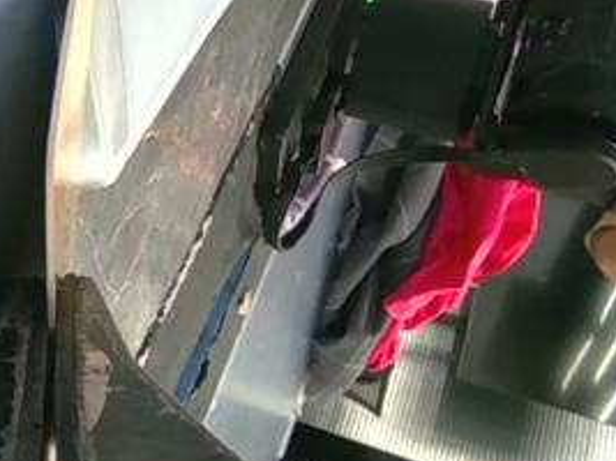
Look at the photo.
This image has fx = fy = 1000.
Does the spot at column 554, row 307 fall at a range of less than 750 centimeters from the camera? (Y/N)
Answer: Y
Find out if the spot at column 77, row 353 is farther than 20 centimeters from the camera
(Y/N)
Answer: N
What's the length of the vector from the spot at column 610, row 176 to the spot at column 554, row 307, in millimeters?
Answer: 4425 millimeters
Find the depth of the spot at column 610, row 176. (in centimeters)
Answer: 41.7 centimeters
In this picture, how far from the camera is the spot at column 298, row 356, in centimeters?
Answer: 74.9 centimeters
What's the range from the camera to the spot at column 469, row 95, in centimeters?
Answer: 43.5 centimeters
